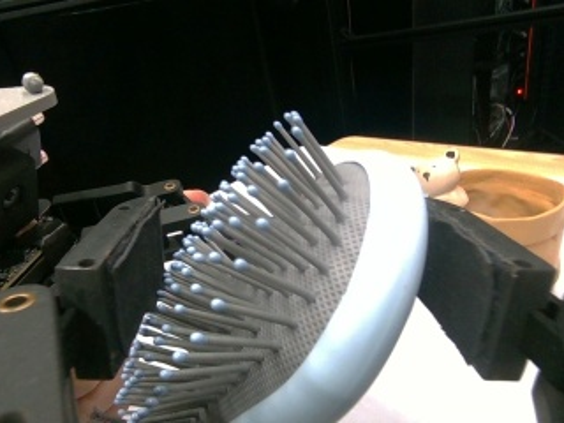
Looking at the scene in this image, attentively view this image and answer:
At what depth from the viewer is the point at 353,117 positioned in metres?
1.543

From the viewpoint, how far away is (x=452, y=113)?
1509 millimetres

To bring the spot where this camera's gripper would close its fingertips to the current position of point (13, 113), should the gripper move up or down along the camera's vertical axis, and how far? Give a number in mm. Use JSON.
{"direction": "up", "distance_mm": 37}

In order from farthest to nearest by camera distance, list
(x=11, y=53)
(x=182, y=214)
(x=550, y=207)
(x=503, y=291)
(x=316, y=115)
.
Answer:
(x=316, y=115)
(x=11, y=53)
(x=550, y=207)
(x=182, y=214)
(x=503, y=291)

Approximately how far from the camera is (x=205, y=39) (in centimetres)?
121.1

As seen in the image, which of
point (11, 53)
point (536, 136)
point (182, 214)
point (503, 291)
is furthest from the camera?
point (536, 136)

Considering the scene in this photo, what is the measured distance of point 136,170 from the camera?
118.1cm

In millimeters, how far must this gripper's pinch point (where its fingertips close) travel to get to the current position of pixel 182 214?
58

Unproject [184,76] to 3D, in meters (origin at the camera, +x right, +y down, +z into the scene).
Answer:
(-0.313, -0.430, 1.198)

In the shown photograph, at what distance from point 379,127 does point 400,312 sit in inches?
60.44

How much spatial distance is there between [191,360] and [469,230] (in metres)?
0.060

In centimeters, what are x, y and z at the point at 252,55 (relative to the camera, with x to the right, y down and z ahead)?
(-10.5, -54.8, 133.9)

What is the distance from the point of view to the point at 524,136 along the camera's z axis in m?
1.716

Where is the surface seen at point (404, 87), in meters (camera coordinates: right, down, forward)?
(0.427, -0.437, 1.378)

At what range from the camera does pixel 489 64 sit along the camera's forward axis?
5.647 ft

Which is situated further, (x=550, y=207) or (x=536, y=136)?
(x=536, y=136)

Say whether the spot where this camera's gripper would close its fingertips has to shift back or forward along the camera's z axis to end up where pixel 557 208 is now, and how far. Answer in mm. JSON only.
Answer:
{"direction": "forward", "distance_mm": 107}

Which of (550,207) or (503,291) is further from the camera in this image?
(550,207)

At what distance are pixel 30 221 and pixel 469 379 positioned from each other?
0.778 ft

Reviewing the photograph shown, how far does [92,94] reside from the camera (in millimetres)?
1032

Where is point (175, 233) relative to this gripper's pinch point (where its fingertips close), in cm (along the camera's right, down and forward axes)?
(-4.2, 0.2, 3.6)

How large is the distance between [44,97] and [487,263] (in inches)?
5.24

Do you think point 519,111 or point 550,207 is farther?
point 519,111

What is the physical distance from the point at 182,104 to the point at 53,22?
0.415 m

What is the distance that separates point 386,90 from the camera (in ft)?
4.685

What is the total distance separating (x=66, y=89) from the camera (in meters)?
0.985

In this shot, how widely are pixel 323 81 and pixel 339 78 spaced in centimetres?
7.3
